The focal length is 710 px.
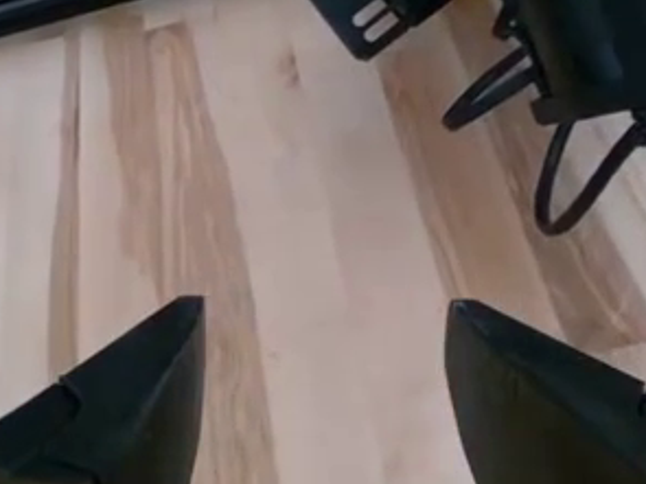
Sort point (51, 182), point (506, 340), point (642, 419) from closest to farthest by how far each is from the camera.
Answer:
point (642, 419)
point (506, 340)
point (51, 182)

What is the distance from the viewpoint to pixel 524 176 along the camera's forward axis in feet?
1.159

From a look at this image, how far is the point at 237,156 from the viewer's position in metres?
0.384

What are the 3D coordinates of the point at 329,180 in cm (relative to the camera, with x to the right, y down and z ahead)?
(0.3, -3.2, 36.8)

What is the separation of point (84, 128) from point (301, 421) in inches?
8.60

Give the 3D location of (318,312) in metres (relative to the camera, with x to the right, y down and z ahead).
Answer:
(-0.003, 0.032, 0.337)

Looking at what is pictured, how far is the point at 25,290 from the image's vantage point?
1.194ft

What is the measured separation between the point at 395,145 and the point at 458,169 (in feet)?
0.116

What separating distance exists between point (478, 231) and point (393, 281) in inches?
1.86

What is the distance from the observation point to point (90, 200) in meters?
0.385

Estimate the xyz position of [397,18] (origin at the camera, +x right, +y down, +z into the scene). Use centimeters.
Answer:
(3.5, -10.6, 33.6)

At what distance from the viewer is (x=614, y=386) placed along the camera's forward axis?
0.259 ft

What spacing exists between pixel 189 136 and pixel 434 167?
0.137 metres

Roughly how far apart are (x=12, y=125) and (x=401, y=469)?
0.988ft

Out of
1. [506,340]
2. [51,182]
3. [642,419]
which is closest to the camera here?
[642,419]

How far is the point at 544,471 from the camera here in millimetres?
80

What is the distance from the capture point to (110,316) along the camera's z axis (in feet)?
1.150

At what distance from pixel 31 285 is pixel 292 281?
0.139 metres

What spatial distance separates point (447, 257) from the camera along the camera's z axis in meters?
0.340

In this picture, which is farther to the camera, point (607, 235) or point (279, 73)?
point (279, 73)

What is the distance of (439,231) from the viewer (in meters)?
0.347

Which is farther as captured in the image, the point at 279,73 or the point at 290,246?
the point at 279,73

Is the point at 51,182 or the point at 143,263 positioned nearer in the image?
the point at 143,263
